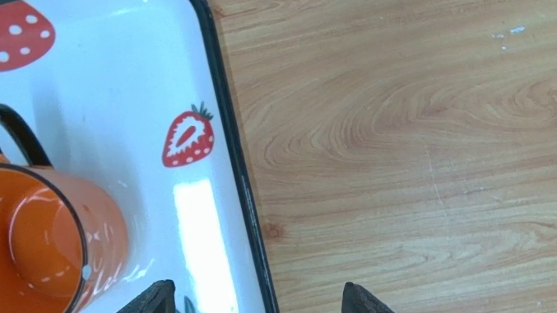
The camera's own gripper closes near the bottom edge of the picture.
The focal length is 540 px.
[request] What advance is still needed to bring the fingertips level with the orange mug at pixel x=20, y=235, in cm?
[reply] Approx. 13.1 centimetres
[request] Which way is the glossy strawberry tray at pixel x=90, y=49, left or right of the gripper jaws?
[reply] Left
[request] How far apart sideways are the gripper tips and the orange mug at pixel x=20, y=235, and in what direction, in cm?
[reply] Left by 15.2 centimetres
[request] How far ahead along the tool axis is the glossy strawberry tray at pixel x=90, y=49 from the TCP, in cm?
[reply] Approx. 21.9 centimetres
